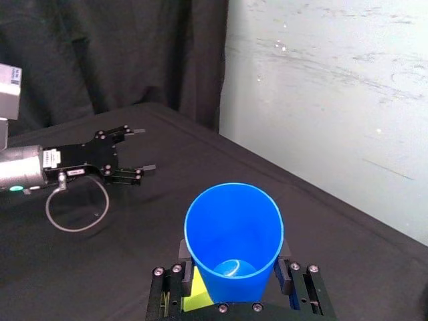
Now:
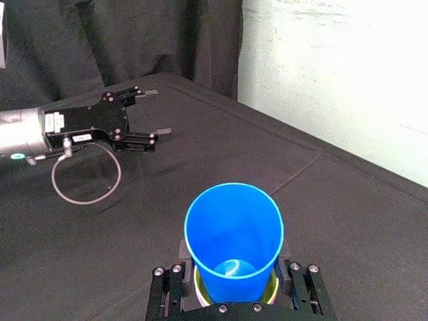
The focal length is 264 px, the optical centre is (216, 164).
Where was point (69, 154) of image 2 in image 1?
[64, 187]
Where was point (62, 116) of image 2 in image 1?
[59, 152]
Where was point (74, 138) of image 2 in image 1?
[68, 172]
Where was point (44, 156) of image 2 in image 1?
[39, 187]
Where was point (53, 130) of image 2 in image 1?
[50, 166]
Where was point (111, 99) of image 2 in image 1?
[103, 137]
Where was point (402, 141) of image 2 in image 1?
[365, 173]
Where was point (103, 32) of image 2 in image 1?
[96, 65]
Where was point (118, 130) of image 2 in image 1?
[108, 166]
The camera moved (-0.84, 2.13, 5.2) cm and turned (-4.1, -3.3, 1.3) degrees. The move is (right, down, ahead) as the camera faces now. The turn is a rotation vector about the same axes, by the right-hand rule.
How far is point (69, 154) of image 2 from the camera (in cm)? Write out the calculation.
Match in image 1: (64, 187)
Lens distortion: small
With the camera's turn undone = (64, 187) rotated by (4.1, 3.3, -1.3) degrees = (85, 171)
Disparity in y = 171 - 154 = 17 px
Pixels from centre = 171 - 164 = 7 px
Depth = (focal length * move down - pixels from centre * move ahead) / disparity = (264 * 2.13 - 7 * 5.2) / 17 = (562.32 - 36.4) / 17 = 525.92 / 17 = 30.9 cm
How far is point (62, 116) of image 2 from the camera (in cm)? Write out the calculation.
Match in image 1: (59, 152)
Lens distortion: small
With the camera's turn undone = (59, 152) rotated by (4.1, 3.3, -1.3) degrees = (78, 137)
Disparity in y = 137 - 116 = 21 px
Pixels from centre = 137 - 164 = -27 px
Depth = (focal length * move down - pixels from centre * move ahead) / disparity = (264 * 2.13 - (-27) * 5.2) / 21 = (562.32 - (-140.4)) / 21 = 702.72 / 21 = 33.5 cm
